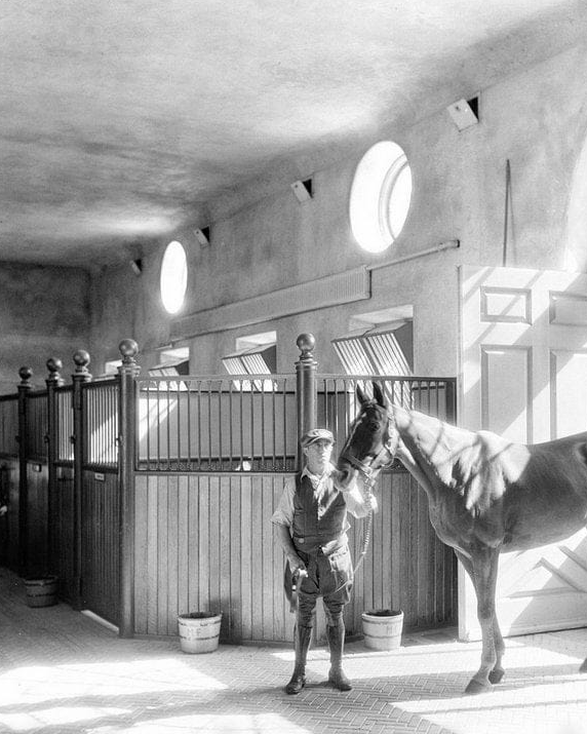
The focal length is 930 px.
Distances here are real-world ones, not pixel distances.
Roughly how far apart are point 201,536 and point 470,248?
128 inches

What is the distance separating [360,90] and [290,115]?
100 cm

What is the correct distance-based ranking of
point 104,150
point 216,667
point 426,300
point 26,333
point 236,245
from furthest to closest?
point 26,333 > point 236,245 > point 104,150 > point 426,300 > point 216,667

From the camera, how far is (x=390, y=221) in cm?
946

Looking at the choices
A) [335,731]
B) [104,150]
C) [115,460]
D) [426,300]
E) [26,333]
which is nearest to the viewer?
[335,731]

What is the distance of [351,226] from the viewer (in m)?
9.63

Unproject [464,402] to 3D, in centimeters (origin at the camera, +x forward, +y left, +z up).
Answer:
(614, -114, -24)

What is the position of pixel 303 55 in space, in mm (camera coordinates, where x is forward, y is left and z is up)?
(7314, -77, 2484)

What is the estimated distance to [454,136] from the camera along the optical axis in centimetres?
789

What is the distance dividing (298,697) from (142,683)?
0.95m

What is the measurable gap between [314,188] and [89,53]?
363 cm

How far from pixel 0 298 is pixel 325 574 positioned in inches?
525

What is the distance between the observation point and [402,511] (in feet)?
21.4

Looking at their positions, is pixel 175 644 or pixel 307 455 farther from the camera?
pixel 175 644

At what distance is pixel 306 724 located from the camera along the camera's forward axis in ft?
15.0

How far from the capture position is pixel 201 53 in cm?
729

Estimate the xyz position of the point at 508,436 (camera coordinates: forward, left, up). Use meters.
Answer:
(6.31, -1.47, -0.48)

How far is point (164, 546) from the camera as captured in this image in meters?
6.42

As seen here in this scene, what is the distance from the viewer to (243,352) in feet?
39.2

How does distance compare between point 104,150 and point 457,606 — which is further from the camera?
point 104,150

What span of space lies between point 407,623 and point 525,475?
173cm

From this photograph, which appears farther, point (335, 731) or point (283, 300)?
point (283, 300)

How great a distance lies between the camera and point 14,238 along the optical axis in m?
15.1
